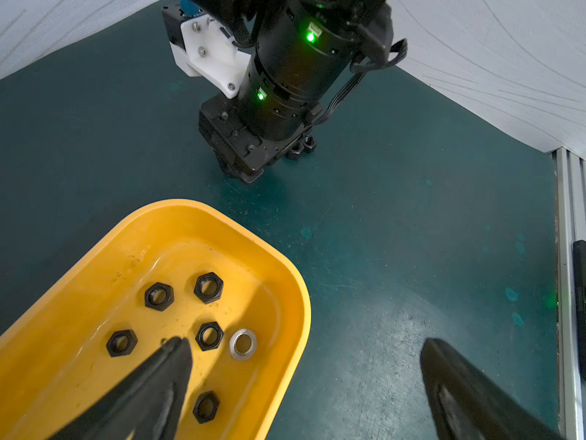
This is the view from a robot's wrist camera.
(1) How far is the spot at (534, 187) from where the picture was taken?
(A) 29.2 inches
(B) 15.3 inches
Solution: B
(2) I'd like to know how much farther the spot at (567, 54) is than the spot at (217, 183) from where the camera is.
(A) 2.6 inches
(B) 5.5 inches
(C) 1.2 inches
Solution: A
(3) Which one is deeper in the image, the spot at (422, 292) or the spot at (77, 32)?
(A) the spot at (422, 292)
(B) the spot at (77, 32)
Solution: B
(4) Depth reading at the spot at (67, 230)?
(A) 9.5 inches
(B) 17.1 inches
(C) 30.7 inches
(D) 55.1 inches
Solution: A
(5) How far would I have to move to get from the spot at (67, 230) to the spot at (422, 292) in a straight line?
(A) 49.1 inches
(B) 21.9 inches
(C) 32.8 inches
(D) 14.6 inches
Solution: D
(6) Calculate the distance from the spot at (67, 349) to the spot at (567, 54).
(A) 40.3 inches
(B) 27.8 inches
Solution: B
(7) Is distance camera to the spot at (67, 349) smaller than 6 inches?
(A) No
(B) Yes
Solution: A
